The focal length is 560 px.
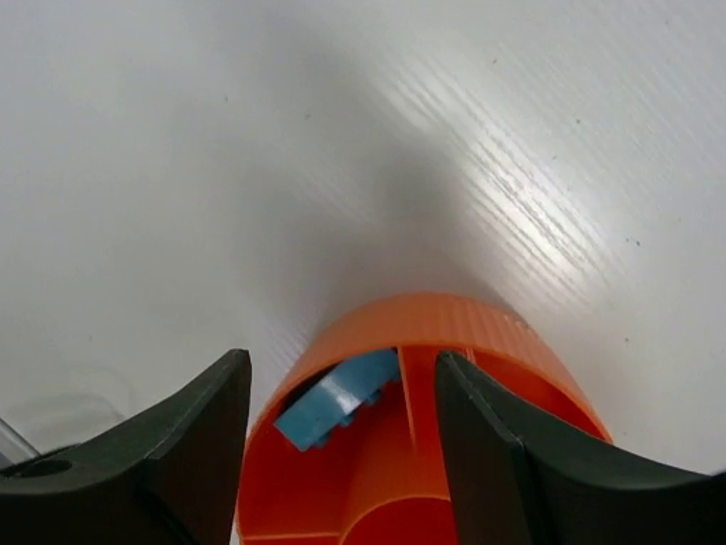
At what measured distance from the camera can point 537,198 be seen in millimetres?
266

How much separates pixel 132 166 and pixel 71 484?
250mm

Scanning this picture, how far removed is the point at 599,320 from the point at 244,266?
18.1cm

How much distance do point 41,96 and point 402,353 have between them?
9.16 inches

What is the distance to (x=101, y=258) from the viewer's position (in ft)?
0.975

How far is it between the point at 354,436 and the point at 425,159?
5.23 inches

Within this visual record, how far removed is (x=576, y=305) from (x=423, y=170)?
0.100 metres

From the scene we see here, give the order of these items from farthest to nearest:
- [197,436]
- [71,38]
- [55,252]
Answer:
[55,252] → [71,38] → [197,436]

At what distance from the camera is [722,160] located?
0.832 feet

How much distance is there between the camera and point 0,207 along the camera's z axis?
297 mm

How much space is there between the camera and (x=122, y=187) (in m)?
0.288

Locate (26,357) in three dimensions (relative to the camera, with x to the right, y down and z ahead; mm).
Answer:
(-195, 49, 315)

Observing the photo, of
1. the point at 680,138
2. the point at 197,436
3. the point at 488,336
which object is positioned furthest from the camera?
the point at 680,138

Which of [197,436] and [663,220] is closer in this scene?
[197,436]

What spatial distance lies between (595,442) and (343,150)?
209 millimetres

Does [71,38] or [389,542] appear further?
[71,38]

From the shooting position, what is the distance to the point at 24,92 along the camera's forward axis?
283 mm

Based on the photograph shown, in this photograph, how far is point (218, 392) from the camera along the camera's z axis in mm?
112

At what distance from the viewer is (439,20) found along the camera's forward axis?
0.255 metres

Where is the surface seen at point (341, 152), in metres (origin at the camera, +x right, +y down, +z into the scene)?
(-0.010, -0.058, 0.272)

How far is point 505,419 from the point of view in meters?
0.096

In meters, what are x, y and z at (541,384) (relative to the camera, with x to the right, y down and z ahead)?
(0.082, 0.051, 0.256)

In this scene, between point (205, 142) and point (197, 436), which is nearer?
point (197, 436)
